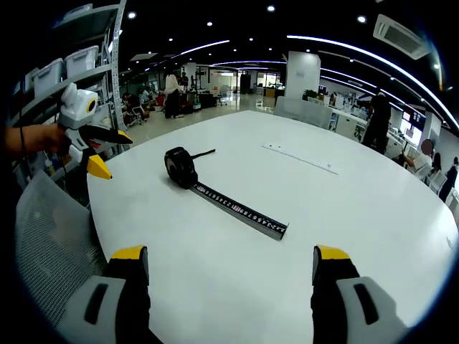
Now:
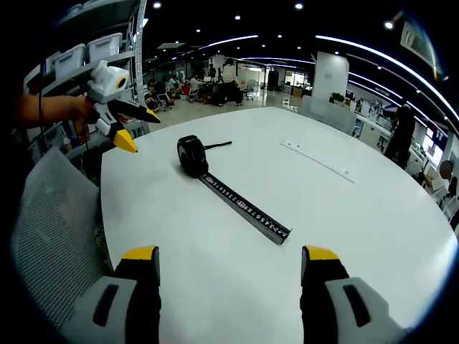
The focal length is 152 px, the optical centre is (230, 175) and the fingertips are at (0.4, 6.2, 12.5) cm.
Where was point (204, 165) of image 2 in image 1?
[193, 175]
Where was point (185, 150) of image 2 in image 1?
[174, 162]
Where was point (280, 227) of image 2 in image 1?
[278, 224]
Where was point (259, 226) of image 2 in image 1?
[257, 225]
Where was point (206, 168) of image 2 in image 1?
[196, 178]
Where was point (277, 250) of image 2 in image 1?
[276, 245]
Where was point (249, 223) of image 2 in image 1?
[246, 225]
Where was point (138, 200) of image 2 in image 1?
[130, 216]
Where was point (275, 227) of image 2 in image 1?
[273, 225]
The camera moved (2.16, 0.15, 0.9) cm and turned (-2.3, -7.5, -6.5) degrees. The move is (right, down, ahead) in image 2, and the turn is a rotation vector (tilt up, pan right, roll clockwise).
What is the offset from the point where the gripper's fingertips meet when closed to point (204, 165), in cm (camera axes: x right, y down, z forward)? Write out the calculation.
Same point in image 1: (193, 175)
Lens distortion: small
Corrected for the turn = (193, 175) rotated by (2.3, 7.5, 6.5) degrees = (214, 166)
Disparity in x = 214 - 204 = 10 px
Pixels from centre = 214 - 230 = -16 px
Depth = (focal length * move right - pixels from centre * move ahead) / disparity = (152 * 2.16 - (-16) * 0.9) / 10 = (328.32 - (-14.4)) / 10 = 342.72 / 10 = 34.3 cm
Right of the camera: about -6.1 cm
Down from the camera: about -2.4 cm
Offset = (right, down, depth) - fingertips = (-6.1, -2.4, 34.3) - (0.4, 6.2, 12.5) = (-6.5, -8.6, 21.8) cm
Would closing now pinch that exact spot? no
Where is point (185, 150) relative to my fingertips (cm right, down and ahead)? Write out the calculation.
Same point in image 1: (174, 162)
Lens distortion: too large to triangulate
Estimated depth: about 33.0 cm
Right of the camera: about -10.3 cm
Down from the camera: about -5.8 cm
Offset = (right, down, depth) - fingertips = (-10.3, -5.8, 33.0) - (0.4, 6.2, 12.5) = (-10.7, -12.0, 20.5) cm
Would closing now pinch that exact spot? no
